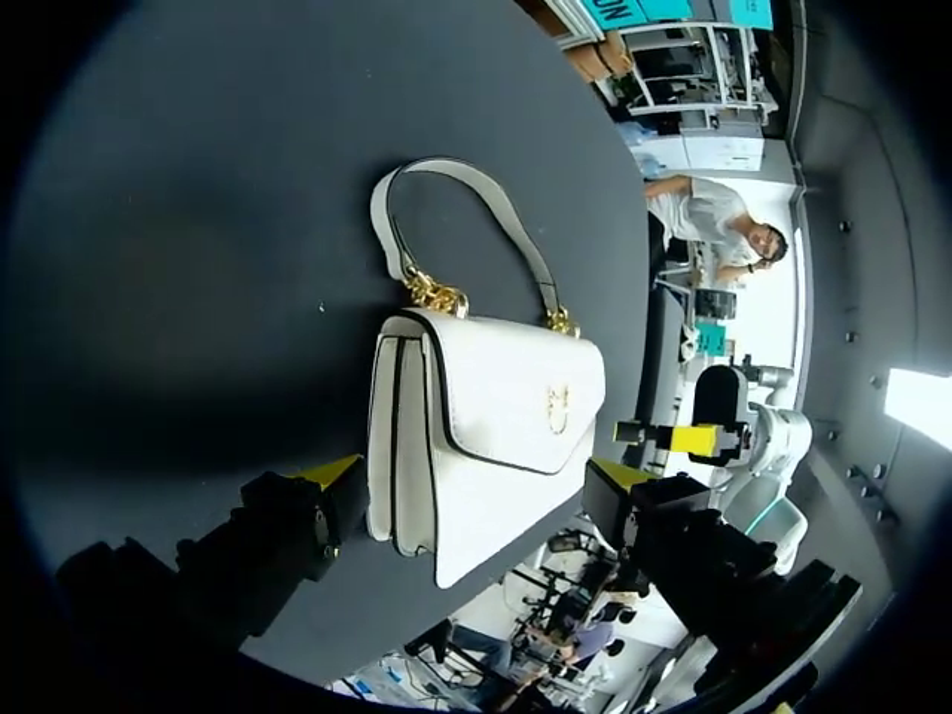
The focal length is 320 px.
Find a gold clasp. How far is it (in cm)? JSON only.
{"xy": [435, 296], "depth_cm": 15.8}
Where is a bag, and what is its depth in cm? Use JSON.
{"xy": [484, 405], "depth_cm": 13.9}
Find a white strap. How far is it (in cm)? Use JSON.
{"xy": [457, 170], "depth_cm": 16.8}
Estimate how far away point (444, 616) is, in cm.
22.8
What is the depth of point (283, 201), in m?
0.107
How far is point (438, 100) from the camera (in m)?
0.157
